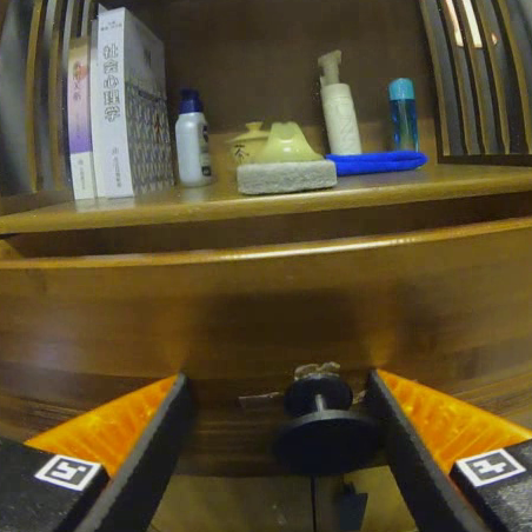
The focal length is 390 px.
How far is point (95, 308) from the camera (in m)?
0.142
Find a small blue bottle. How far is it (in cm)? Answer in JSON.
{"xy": [403, 98], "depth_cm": 48.4}
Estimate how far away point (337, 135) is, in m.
0.509
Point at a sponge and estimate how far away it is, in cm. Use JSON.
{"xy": [267, 178], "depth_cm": 26.9}
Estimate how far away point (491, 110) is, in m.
0.422
